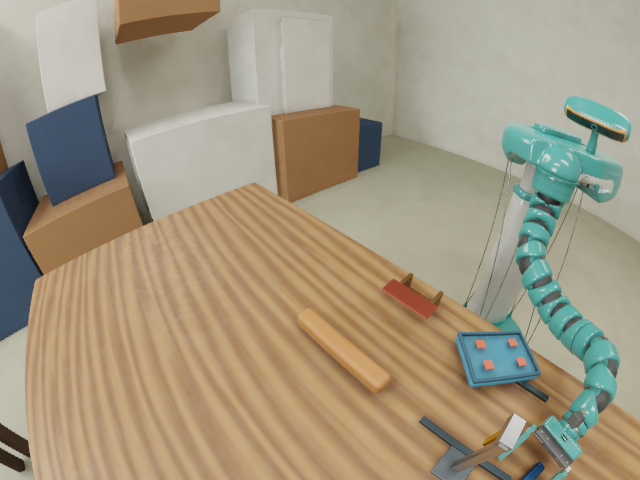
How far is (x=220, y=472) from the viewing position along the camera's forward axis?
0.357 metres

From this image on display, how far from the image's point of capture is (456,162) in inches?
163.43

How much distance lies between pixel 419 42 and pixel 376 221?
3959 millimetres

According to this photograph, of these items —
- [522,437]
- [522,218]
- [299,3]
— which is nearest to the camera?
[522,437]

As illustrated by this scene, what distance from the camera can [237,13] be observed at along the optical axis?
2453mm

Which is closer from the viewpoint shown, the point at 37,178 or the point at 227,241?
the point at 227,241

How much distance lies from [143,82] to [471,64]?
4797 mm

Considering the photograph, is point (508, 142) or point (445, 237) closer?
point (508, 142)

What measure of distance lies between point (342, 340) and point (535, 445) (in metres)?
0.507

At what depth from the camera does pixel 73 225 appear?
150.1cm

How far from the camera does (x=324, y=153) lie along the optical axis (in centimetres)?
294.5

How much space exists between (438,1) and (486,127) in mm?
2465

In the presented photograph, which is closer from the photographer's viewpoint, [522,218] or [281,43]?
[522,218]

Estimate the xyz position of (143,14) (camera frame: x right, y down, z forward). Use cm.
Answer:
(-123.8, -158.2, 120.2)

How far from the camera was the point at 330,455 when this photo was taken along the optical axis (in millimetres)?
397

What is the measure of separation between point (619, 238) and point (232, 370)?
4883 millimetres

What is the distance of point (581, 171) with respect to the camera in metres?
0.586

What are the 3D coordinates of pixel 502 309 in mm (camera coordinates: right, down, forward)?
(993, 378, 1253)

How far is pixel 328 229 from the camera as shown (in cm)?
99.2

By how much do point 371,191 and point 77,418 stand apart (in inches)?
125.45

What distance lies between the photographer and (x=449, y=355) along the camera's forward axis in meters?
0.560

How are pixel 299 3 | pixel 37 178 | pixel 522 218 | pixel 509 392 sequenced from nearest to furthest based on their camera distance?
pixel 509 392 < pixel 522 218 < pixel 37 178 < pixel 299 3

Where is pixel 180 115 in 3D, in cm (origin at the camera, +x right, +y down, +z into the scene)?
(-143.8, -128.3, 241.5)
